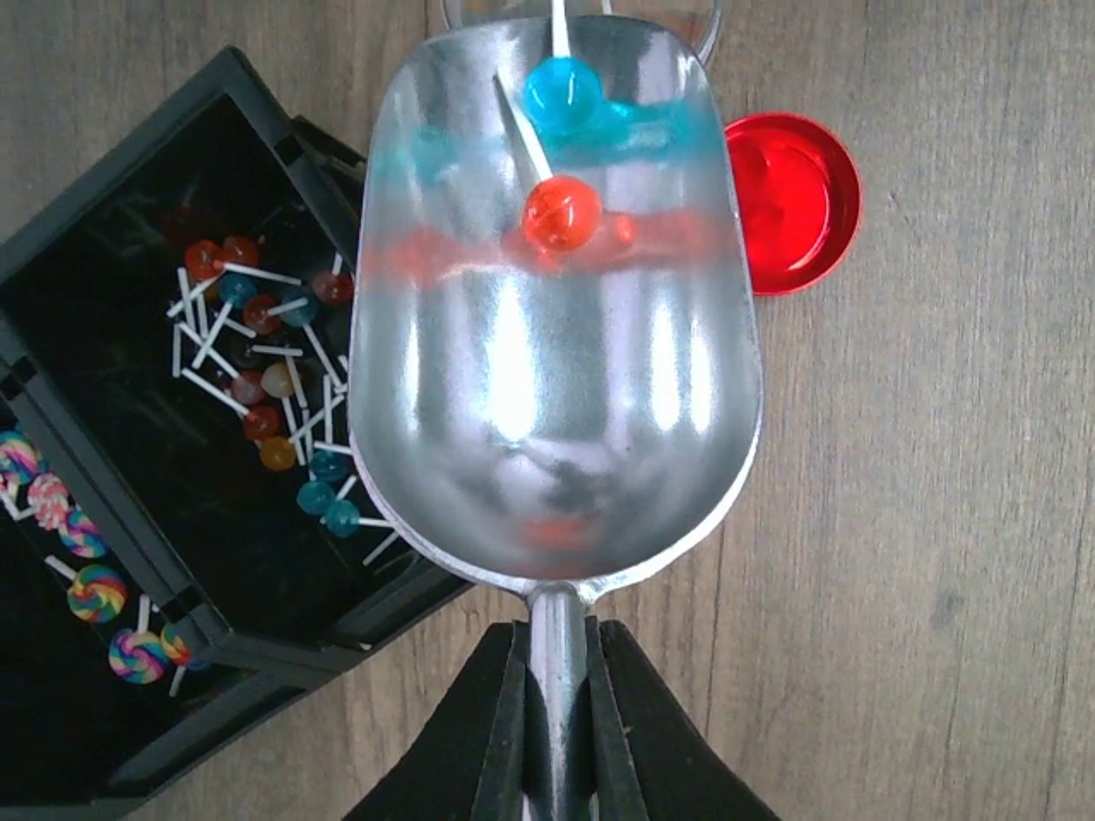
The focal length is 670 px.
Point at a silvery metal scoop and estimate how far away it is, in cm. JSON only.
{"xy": [556, 406], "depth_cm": 9.8}
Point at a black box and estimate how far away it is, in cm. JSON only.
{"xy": [279, 599], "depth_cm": 24.0}
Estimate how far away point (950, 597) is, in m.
0.265
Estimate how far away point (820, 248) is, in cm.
25.2
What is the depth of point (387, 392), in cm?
9.6
